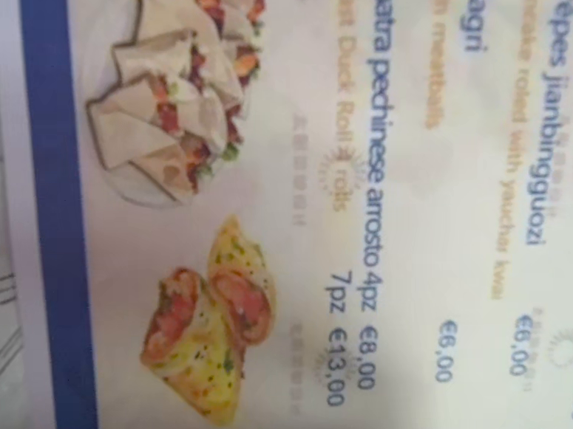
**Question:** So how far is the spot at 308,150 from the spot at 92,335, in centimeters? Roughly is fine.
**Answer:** ~5 cm

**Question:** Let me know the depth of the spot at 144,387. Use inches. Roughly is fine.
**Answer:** That's 4 in.

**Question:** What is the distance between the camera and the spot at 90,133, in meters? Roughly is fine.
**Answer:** Approximately 0.09 m.

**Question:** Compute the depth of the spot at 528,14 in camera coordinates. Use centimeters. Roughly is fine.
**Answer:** It's 10 cm away.

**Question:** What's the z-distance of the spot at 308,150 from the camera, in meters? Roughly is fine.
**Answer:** Approximately 0.09 m.

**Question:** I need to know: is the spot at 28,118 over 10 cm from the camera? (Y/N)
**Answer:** N

